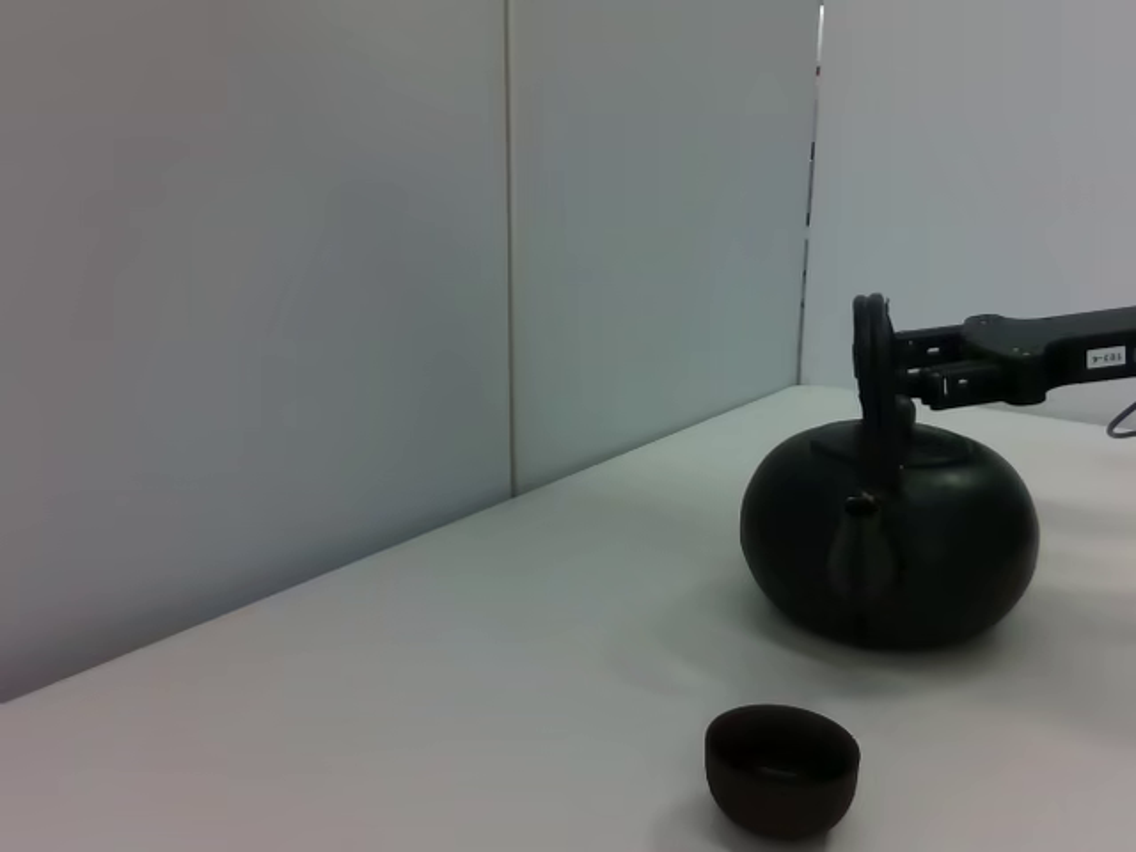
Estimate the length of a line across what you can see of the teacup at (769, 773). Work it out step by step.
True span ≈ 4.9 cm
Edges: (707, 773), (858, 773)
Span in pixels = 858 - 707 = 151 px
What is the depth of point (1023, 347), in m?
0.481
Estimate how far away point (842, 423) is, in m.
0.535
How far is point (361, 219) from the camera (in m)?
0.568
